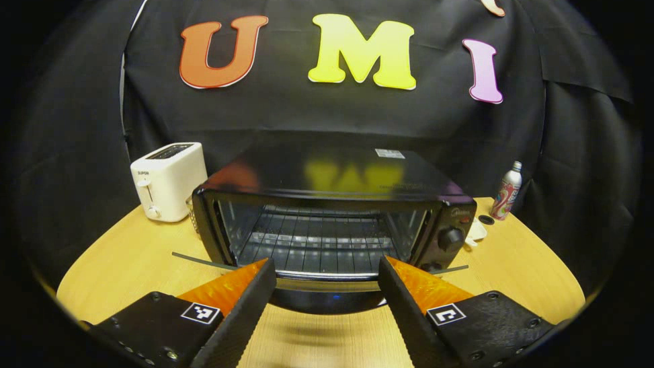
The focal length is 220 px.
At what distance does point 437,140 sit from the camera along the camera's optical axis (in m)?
0.62

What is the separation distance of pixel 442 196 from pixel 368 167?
0.363 feet

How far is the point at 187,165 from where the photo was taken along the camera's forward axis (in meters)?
0.43

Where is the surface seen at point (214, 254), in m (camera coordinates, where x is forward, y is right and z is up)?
(0.242, -0.148, -0.108)

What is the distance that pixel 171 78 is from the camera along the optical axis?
47.5 cm

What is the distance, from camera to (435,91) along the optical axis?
55.9cm

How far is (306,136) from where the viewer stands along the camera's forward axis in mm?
611

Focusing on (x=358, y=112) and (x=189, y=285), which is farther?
(x=358, y=112)

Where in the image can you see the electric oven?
(333, 222)

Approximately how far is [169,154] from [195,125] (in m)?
0.22

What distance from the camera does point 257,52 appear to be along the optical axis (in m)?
0.50

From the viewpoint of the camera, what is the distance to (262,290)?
0.12 m

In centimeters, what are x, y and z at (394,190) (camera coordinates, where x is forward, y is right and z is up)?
(22.2, 7.2, -0.8)

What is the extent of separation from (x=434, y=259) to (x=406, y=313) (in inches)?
7.34

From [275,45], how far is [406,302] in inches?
27.43

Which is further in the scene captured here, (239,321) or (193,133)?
(193,133)

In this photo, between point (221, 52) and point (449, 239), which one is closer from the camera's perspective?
point (449, 239)

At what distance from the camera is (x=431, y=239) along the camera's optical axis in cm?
22.3
